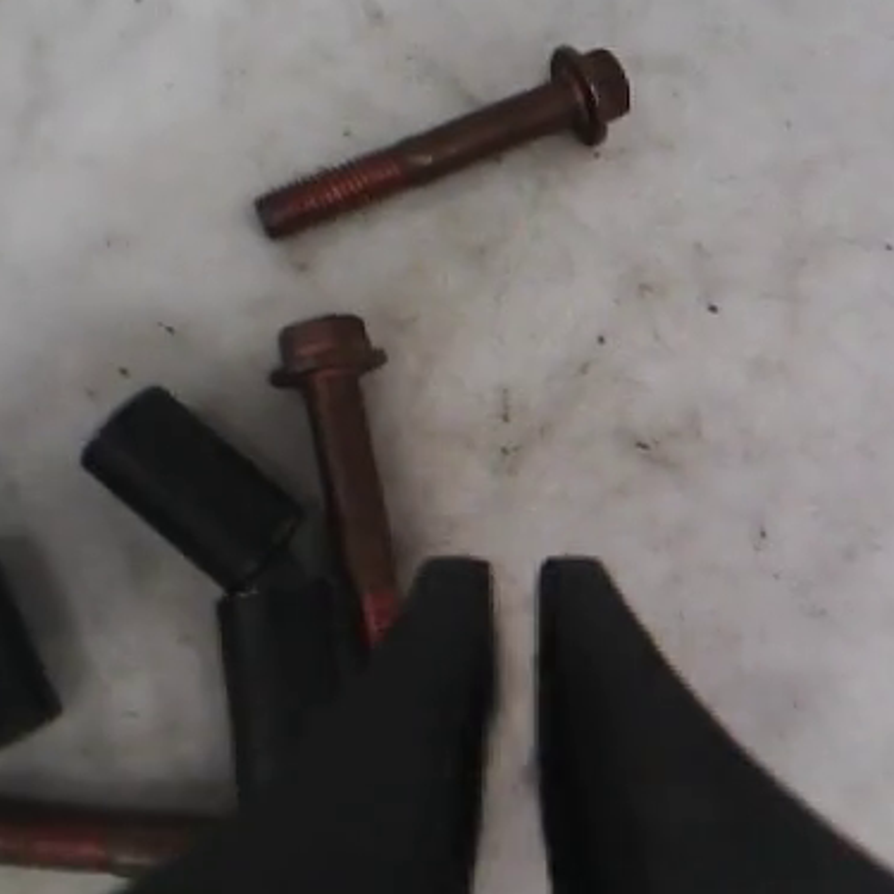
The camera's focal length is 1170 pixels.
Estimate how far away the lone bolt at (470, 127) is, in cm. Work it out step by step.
Real span ≈ 6.7 cm
Edges: (290, 181), (629, 81)
Apparent span = √((629 - 290)² + (181 - 81)²) = 353 px
Depth = focal length · real span / apparent span = 1170 · 6.7 / 353 = 22.2 cm
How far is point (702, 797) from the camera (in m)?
0.075
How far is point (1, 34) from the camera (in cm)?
22.3
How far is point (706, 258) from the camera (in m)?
0.233
